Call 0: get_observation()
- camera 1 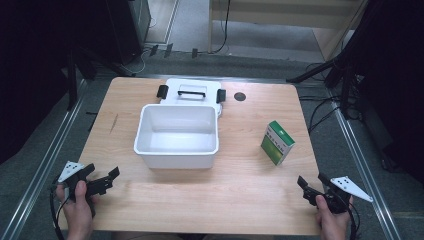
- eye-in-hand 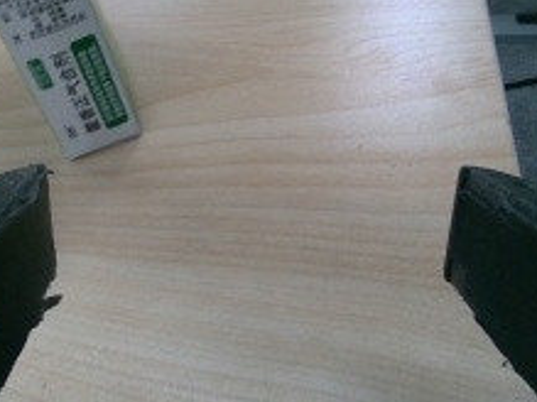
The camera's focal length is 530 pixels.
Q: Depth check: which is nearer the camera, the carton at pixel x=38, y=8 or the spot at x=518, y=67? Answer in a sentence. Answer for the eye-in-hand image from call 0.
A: The carton at pixel x=38, y=8 is the nearer one.
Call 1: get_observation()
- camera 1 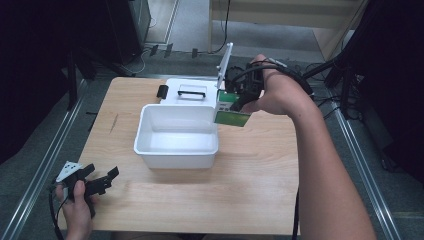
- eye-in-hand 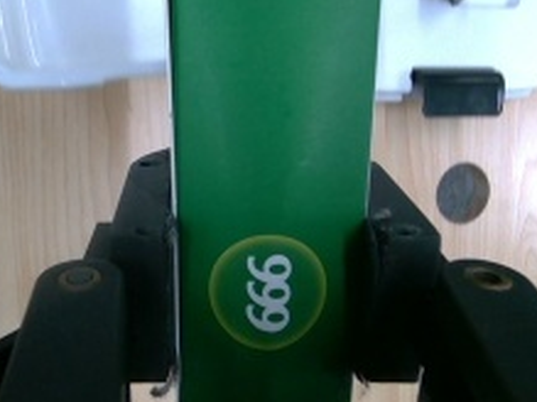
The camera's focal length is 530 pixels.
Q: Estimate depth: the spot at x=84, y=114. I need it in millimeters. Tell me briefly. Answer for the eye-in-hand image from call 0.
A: About 170 mm from the camera.
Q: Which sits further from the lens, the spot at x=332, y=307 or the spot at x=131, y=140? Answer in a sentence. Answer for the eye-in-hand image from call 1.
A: The spot at x=131, y=140 lies farther out.
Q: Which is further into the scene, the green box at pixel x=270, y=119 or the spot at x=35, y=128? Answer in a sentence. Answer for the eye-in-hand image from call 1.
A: It's the spot at x=35, y=128.
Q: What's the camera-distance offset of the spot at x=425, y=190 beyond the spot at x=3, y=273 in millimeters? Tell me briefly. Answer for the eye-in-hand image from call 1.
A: By about 97 mm.
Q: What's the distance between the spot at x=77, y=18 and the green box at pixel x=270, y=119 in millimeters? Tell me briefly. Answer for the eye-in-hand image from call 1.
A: Close to 287 mm.
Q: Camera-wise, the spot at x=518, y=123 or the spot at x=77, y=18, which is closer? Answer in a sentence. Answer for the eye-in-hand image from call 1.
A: The nearer one is the spot at x=77, y=18.
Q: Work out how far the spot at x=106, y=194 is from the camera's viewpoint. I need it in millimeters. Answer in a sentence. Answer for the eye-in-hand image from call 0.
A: It's about 169 mm away.
